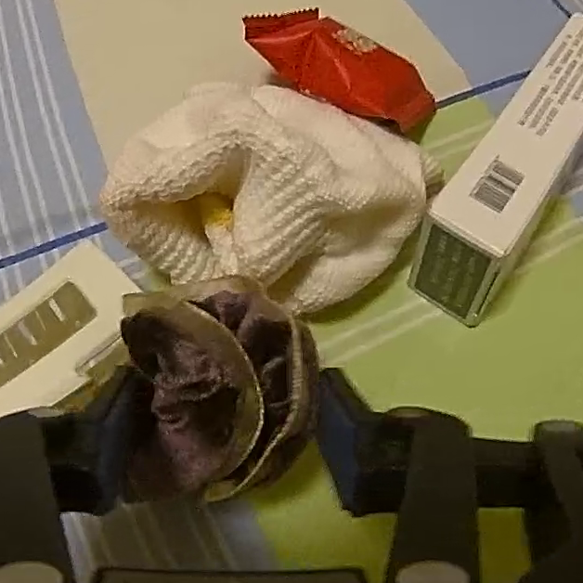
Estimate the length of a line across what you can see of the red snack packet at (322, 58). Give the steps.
Physical size ≈ 7.6 cm
Endpoints: (244, 17), (431, 116)
Apparent size = √((431 − 244)² + (116 − 17)²) = 212 px
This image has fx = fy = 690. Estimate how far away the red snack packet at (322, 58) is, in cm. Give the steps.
Depth = focal length × physical size ÷ apparent size = 690 × 7.6 ÷ 212 = 24.7 cm
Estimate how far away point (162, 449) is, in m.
0.138
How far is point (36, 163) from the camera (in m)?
0.238
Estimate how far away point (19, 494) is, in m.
0.076
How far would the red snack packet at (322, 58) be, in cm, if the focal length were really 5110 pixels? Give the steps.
Depth = focal length × physical size ÷ apparent size = 5110 × 7.6 ÷ 212 = 183.2 cm
